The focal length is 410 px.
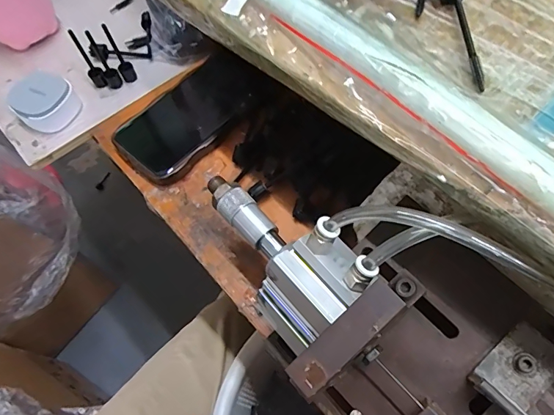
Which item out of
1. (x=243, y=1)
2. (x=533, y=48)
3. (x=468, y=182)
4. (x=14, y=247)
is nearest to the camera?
(x=468, y=182)

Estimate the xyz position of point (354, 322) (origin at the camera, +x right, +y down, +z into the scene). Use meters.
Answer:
(0.040, 0.060, 0.207)

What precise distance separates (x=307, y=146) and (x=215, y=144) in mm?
91

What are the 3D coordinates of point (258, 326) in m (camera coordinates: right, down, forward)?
(-0.014, 0.093, 0.316)

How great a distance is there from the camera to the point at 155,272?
1.10m

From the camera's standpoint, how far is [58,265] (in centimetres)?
79.5

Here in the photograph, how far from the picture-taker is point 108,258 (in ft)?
3.48

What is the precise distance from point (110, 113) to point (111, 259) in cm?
71.0

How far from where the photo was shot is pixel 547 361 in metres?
0.23

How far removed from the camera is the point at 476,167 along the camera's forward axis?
0.20 metres

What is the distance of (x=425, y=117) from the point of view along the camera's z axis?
209mm

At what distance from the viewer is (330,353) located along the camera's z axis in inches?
8.14

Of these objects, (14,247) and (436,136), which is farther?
(14,247)

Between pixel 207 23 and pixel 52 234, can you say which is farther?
pixel 52 234

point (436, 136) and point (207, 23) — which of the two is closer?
point (436, 136)

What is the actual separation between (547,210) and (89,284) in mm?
1066

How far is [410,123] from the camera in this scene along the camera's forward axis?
21.3cm

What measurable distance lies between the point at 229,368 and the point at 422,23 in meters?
0.40

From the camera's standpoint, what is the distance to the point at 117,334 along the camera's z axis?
1.08m

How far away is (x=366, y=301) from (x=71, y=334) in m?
1.03

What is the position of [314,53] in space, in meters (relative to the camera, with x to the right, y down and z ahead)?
(0.023, -0.090, 0.249)

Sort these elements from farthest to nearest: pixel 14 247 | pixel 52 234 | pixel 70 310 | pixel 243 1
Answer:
1. pixel 70 310
2. pixel 52 234
3. pixel 14 247
4. pixel 243 1

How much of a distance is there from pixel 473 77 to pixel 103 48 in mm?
388
